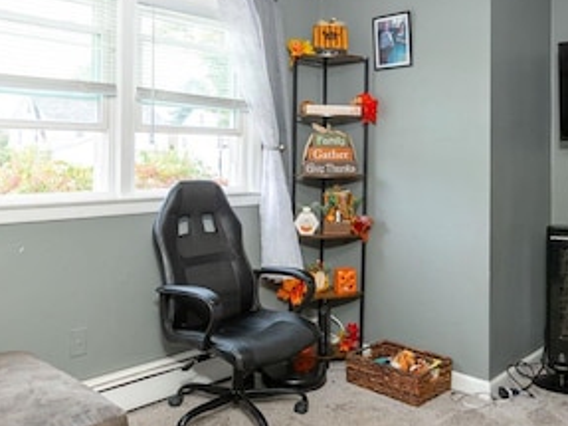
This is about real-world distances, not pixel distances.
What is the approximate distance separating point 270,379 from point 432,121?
5.55 feet

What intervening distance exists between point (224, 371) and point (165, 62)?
1761mm

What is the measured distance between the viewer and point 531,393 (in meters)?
3.12

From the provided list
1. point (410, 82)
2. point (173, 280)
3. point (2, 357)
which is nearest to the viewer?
point (2, 357)

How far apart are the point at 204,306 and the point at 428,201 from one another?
145 centimetres

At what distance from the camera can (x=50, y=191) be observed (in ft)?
9.16

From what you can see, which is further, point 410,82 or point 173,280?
point 410,82

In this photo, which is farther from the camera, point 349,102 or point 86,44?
point 349,102

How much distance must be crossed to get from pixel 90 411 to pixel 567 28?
3.34 metres

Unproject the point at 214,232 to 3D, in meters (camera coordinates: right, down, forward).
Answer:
(-0.35, 0.09, 3.03)

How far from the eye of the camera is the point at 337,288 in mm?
3545

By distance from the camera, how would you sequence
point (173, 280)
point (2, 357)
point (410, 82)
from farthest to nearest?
point (410, 82)
point (173, 280)
point (2, 357)

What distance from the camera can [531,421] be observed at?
9.16 feet

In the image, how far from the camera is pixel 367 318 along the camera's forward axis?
3656 millimetres

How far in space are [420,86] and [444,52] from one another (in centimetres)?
23

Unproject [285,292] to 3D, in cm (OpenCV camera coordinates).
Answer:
(2, 44, 336)

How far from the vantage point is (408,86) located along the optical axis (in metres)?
3.31

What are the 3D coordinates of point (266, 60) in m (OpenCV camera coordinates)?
(-0.09, -0.89, 3.32)

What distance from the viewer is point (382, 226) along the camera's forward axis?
3.52 m

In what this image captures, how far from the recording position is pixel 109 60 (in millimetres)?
2885

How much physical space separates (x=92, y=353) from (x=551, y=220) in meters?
2.78

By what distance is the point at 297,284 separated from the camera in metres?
3.30
